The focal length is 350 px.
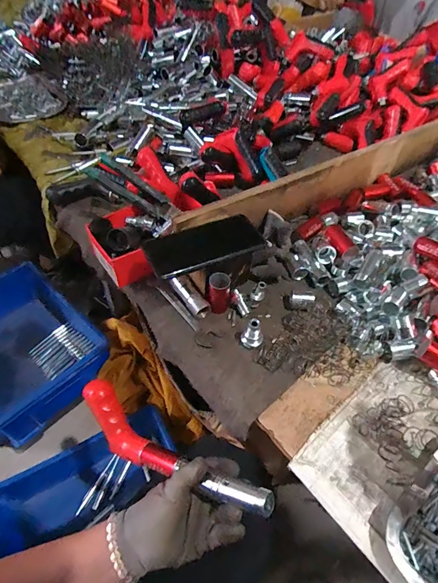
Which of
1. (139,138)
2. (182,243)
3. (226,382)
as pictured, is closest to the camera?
(226,382)

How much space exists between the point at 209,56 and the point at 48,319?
33.23 inches

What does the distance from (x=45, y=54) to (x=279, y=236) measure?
1080mm

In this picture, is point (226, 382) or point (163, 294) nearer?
point (226, 382)

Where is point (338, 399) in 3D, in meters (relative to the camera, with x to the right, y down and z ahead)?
(0.155, 0.140, 0.448)

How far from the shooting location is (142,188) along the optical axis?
61.3 cm

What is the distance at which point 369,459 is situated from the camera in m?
0.40

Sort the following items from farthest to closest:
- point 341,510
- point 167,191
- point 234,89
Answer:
point 234,89 → point 167,191 → point 341,510

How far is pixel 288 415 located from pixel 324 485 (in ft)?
0.28

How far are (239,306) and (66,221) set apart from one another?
0.39 metres

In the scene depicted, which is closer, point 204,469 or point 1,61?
point 204,469

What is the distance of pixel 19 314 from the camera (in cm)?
100.2

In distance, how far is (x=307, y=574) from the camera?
78.1 cm

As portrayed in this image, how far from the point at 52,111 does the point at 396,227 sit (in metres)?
0.89

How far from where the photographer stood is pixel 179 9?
102.3cm

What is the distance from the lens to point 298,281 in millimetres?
571

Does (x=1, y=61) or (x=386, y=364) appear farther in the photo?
(x=1, y=61)

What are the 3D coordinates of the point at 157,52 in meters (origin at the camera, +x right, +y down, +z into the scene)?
(-0.173, -0.678, 0.979)

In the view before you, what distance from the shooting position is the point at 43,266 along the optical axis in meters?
1.21

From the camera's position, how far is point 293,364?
471 mm

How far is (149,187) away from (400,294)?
0.44 metres

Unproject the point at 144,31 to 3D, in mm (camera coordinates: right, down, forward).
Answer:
(-220, -773, 1025)

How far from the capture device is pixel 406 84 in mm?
886
